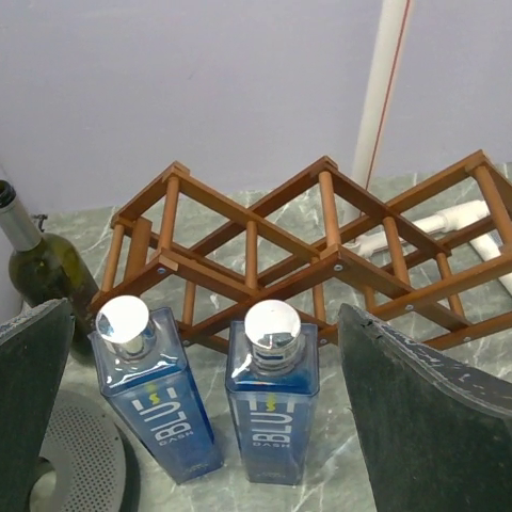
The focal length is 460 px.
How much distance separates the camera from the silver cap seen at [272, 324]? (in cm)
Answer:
The silver cap seen at [272, 324] is at a depth of 27.5 cm.
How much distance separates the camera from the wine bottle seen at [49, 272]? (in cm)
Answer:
The wine bottle seen at [49, 272] is at a depth of 46.3 cm.
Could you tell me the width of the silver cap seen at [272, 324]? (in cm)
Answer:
The estimated width of the silver cap seen at [272, 324] is 3.1 cm.
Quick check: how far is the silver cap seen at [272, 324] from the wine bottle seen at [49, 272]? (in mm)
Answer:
The estimated distance from the wine bottle seen at [49, 272] to the silver cap seen at [272, 324] is 279 mm.
